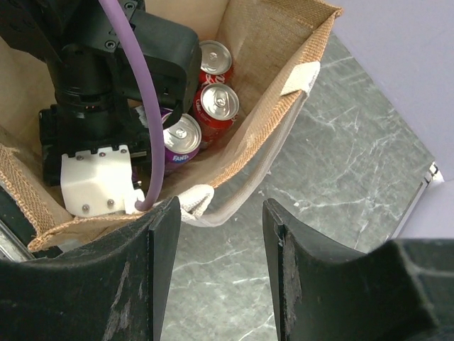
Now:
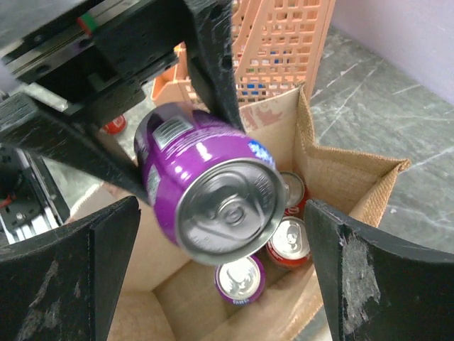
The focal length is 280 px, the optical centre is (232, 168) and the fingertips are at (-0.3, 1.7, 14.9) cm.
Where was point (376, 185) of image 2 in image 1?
[308, 39]
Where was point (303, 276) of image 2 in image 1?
[231, 138]
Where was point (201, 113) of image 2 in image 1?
out of view
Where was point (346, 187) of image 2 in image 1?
[279, 47]
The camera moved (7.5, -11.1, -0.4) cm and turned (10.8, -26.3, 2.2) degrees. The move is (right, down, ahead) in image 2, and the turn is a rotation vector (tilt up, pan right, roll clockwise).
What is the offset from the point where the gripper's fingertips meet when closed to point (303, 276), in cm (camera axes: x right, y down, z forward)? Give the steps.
Same point in image 1: (231, 138)
Lens distortion: small
With the camera's turn undone = (231, 138) rotated by (-10.8, 26.3, -2.2) degrees = (369, 189)
Disparity in y = 189 - 276 = -87 px
Pixels from centre = 189 - 168 = 21 px
Depth = (focal length * move down - pixels from centre * move ahead) / disparity = (280 * (-11.1) - 21 * (-0.4)) / (-87) = (-3108 - (-8.4)) / (-87) = -3099.6 / (-87) = 35.6 cm
Right of the camera = (x - centre x) * depth / focal length = (303 - 232) * 35.6 / 280 = 9.0 cm
Down from the camera = (y - centre y) * depth / focal length = (276 - 168) * 35.6 / 280 = 13.7 cm
Offset = (right, down, depth) - fingertips = (9.0, 13.7, 35.6) - (-0.3, 1.7, 14.9) = (9.3, 12.0, 20.7) cm
If I closed now, would that point be between the fingertips? no
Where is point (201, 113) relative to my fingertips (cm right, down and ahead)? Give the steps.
Same point in image 1: out of view, so can't triangulate
Estimated depth: about 16.9 cm
Right of the camera = (x - centre x) * depth / focal length = (201 - 232) * 16.9 / 280 = -1.9 cm
Down from the camera = (y - centre y) * depth / focal length = (113 - 168) * 16.9 / 280 = -3.3 cm
Offset = (right, down, depth) - fingertips = (-1.9, -3.3, 16.9) - (-0.3, 1.7, 14.9) = (-1.6, -5.0, 2.0) cm
If I closed now, would that point be between the fingertips? no
